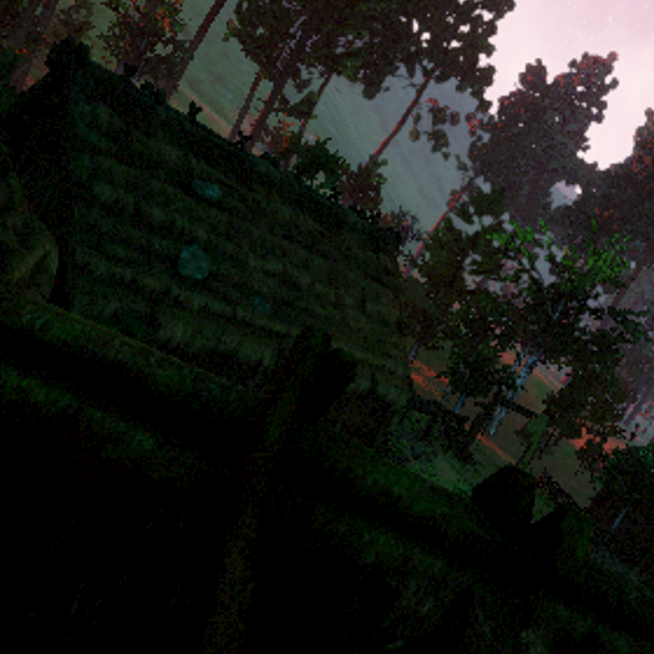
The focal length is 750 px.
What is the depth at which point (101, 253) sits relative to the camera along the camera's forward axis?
58.1 ft

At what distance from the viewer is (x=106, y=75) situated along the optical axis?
766 inches

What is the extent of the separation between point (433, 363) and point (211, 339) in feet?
130

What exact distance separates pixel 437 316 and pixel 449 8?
32.9 m

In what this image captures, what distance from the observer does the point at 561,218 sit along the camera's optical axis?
69831 millimetres

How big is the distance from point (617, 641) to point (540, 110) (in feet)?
249

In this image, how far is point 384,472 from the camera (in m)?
3.10

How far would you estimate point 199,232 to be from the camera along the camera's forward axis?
2009cm

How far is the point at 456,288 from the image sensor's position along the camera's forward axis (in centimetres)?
5592

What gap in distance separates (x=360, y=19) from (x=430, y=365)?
88.8ft

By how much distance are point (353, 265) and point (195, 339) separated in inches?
306

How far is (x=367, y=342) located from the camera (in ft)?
80.0

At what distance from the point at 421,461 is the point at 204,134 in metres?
15.5

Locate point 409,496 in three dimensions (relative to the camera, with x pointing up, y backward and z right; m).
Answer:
(-0.70, -3.03, 0.35)

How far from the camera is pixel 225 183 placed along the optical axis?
21.5 meters

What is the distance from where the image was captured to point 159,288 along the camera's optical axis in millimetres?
18516

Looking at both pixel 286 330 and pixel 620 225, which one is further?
pixel 620 225

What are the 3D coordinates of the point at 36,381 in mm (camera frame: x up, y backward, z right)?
(-200, -2735, -974)

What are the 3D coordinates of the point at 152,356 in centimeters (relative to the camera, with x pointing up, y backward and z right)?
(-13, -311, -67)
